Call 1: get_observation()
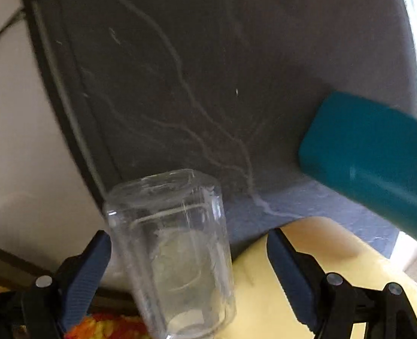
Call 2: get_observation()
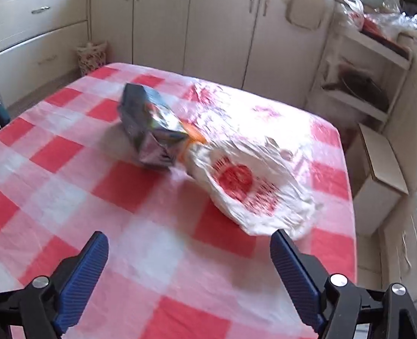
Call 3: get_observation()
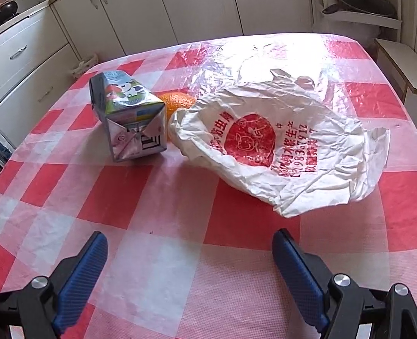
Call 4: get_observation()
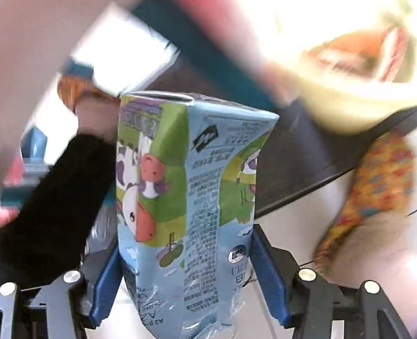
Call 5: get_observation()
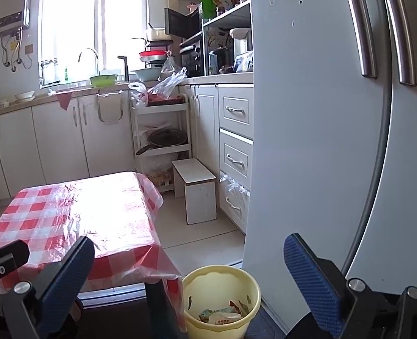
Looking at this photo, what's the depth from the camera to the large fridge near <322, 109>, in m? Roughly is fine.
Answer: 0.39 meters
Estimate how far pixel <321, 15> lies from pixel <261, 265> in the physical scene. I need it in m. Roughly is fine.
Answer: 0.68 meters
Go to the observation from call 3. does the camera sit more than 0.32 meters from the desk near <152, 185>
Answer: no
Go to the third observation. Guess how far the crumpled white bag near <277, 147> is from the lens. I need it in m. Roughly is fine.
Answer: 0.16 meters
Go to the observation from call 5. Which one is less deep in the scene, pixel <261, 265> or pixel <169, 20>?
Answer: pixel <261, 265>
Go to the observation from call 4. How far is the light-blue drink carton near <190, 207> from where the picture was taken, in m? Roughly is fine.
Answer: 0.08 meters
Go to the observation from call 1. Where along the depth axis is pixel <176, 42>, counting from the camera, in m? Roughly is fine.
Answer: 0.10 meters
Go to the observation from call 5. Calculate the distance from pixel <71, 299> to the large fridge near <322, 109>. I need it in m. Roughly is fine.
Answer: 0.45 meters
